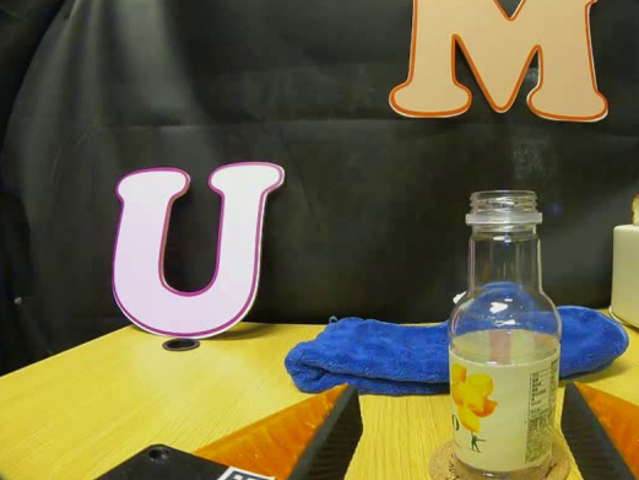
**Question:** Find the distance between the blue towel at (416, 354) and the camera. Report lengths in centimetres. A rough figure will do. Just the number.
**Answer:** 36

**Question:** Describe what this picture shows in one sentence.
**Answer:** An open clear bottle stands between orange and black gripper fingers on a light wooden table, with a blue cloth behind it and large letters U and M against a black backdrop.

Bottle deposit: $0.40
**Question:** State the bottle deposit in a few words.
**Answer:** $0.40 per bottle

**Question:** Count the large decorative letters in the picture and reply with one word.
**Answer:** Two

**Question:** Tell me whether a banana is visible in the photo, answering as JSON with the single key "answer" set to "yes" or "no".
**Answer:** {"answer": "no"}

